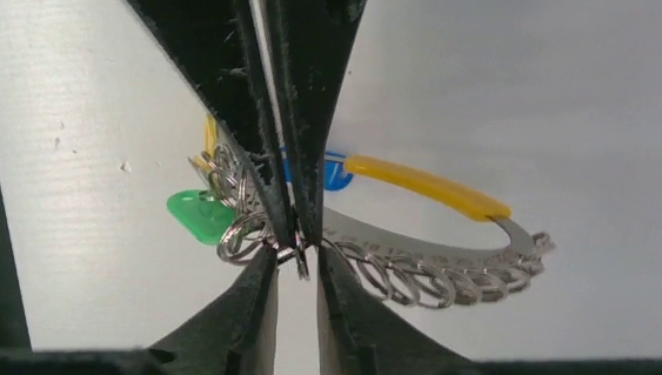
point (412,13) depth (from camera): 28.0 centimeters
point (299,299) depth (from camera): 30.9 centimeters
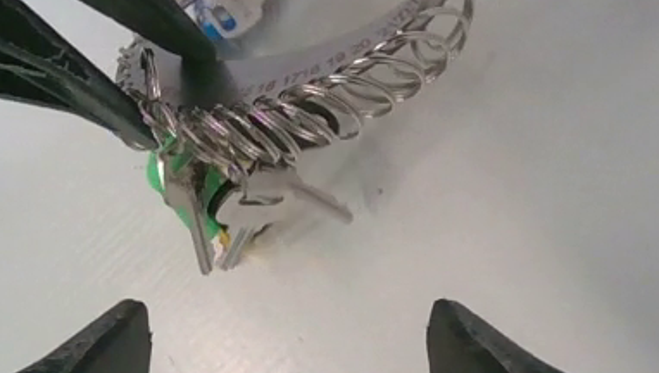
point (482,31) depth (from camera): 27.2 centimeters
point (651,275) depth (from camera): 22.7 centimeters
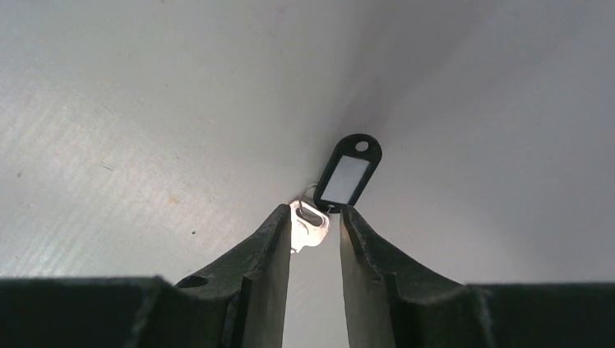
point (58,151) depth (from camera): 15.0 centimeters
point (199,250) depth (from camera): 17.9 centimeters
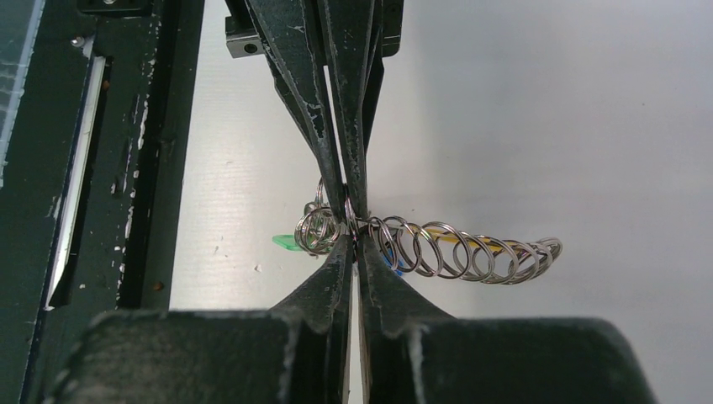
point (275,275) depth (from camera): 29.1 centimeters
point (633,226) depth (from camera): 29.3 centimeters
